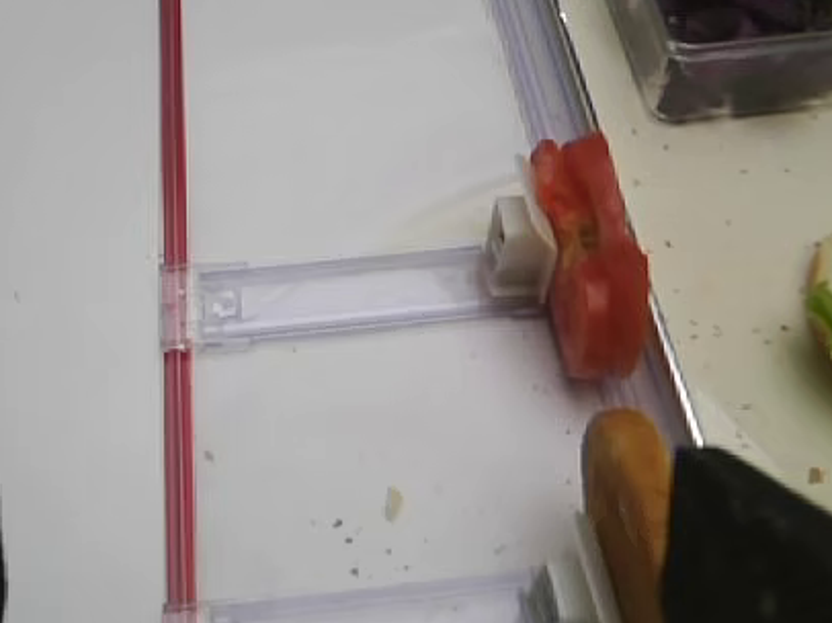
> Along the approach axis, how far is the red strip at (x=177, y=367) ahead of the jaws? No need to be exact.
Approximately 26cm
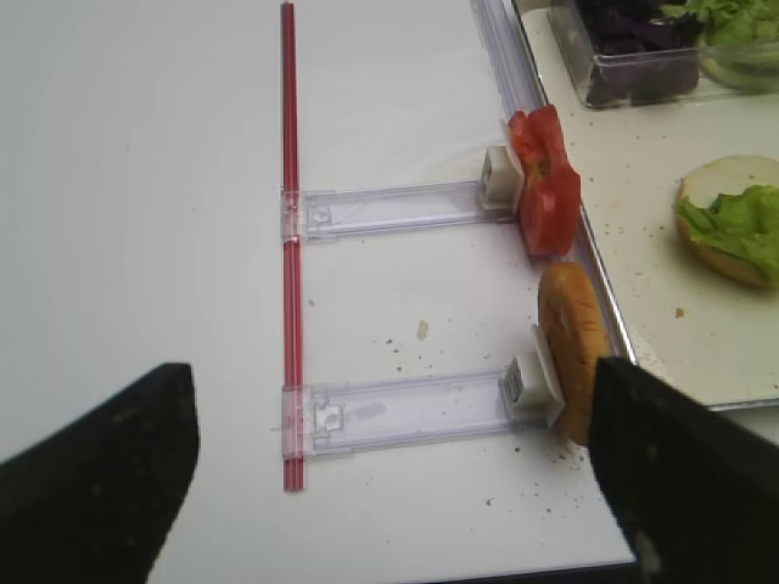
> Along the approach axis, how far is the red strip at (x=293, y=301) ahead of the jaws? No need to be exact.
Approximately 23cm
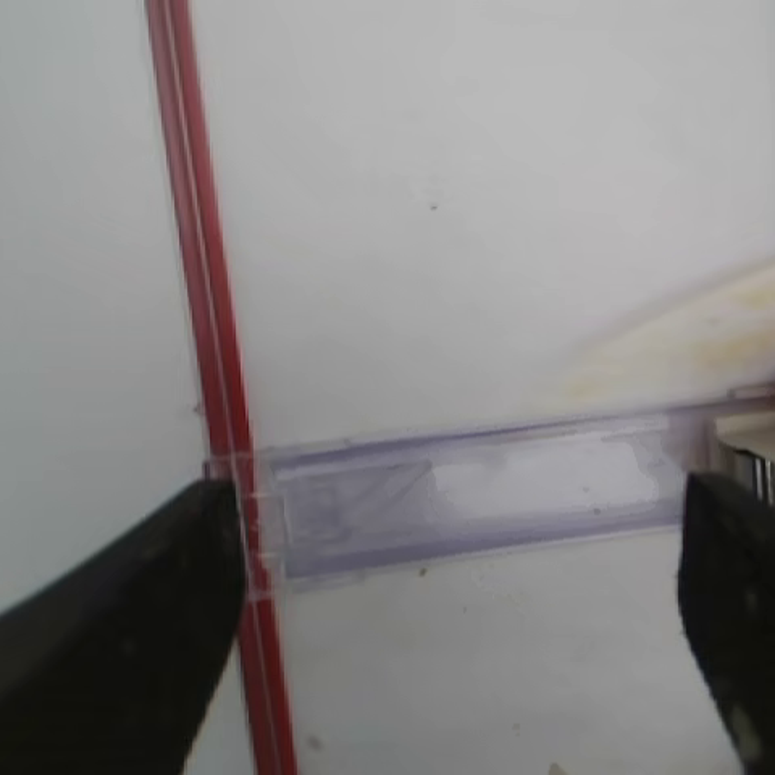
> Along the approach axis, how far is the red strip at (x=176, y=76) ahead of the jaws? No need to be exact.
Approximately 11cm
